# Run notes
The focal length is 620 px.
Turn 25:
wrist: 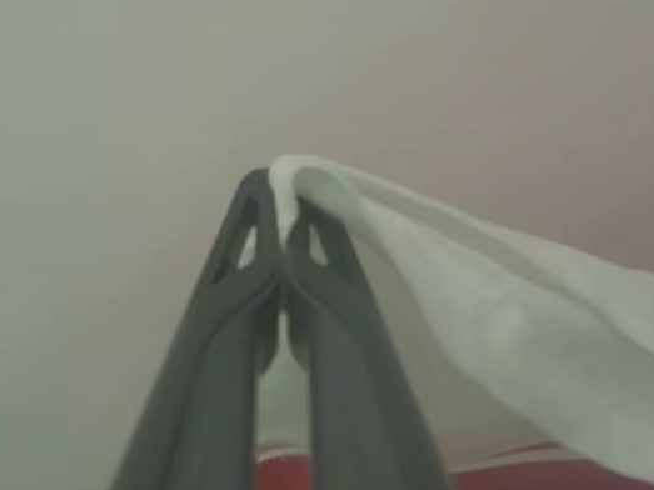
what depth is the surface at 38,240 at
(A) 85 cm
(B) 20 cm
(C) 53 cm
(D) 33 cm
D

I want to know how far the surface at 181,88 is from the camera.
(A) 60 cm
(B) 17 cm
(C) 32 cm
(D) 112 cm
C

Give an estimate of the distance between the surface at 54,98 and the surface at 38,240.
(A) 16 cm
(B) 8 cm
B

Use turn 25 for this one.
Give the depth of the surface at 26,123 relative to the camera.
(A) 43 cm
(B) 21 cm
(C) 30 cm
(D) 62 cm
C

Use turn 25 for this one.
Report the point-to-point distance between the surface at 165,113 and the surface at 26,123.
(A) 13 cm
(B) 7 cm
B

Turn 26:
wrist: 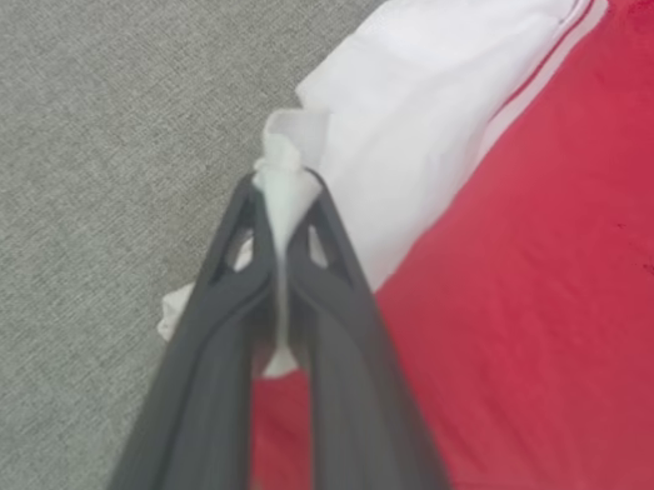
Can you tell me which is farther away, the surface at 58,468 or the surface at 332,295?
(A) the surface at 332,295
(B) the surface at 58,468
B

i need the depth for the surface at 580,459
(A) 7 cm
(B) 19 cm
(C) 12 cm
B

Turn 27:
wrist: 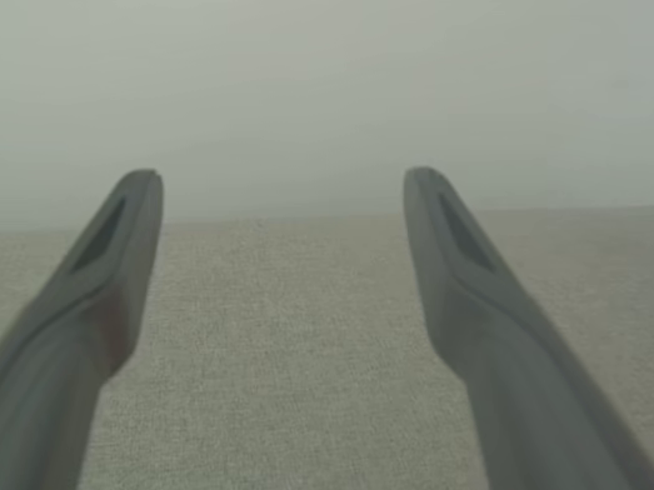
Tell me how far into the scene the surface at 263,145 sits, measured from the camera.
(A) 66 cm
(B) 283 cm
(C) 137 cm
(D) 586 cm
A

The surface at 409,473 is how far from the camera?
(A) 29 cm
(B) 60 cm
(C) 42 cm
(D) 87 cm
A

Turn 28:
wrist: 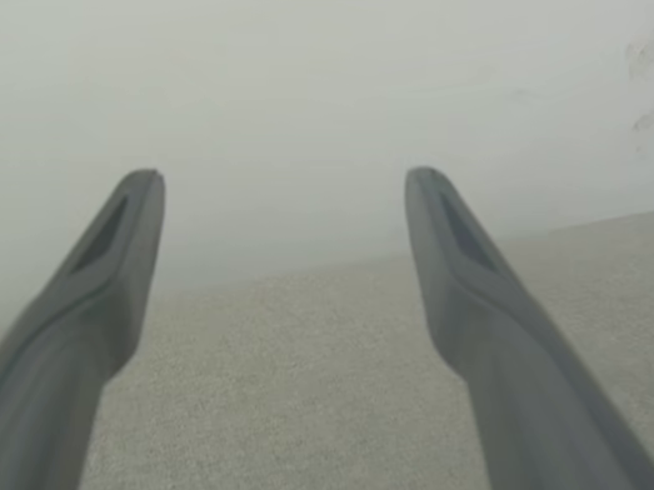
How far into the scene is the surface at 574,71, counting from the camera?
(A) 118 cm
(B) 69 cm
B

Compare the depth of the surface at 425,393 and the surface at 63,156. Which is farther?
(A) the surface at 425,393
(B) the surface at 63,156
B

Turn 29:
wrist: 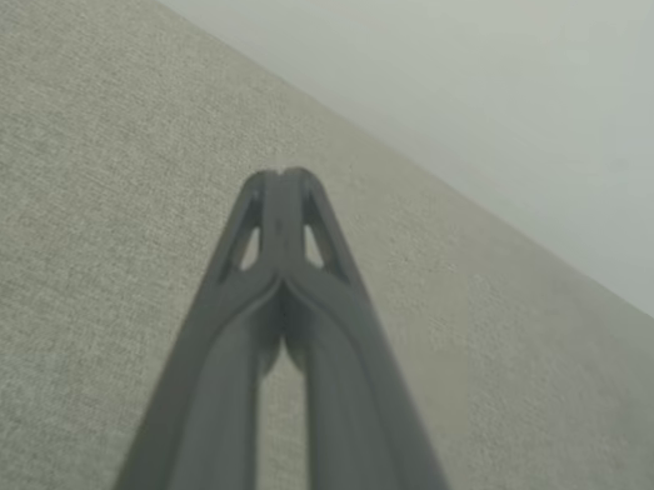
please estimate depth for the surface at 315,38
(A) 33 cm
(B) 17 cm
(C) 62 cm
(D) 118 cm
C

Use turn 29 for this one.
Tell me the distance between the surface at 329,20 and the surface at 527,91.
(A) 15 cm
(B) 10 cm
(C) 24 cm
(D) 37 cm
C

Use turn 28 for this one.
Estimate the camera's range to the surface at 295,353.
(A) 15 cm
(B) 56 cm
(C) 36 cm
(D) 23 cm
C

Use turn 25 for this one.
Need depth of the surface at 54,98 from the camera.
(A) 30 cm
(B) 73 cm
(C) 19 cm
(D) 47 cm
A

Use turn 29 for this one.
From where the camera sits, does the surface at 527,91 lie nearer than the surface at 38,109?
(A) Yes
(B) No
B

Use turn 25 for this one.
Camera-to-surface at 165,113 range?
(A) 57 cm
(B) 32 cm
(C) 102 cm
B

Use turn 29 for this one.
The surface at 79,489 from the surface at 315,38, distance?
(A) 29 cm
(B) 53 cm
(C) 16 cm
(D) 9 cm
B

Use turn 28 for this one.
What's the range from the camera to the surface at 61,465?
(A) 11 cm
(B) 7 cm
B

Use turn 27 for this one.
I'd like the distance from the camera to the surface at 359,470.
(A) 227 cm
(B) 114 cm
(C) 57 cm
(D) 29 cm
D

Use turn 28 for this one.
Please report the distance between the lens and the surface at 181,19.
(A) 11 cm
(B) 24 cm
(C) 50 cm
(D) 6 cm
C

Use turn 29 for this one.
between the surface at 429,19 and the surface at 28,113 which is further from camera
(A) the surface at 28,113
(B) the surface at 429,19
B

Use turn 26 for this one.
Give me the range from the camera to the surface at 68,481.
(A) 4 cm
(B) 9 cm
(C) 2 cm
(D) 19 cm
D

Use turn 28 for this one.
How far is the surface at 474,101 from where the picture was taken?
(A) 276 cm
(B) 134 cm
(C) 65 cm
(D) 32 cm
C

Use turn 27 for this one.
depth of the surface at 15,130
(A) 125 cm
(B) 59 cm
B

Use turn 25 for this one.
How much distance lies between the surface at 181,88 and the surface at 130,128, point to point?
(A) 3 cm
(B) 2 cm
A

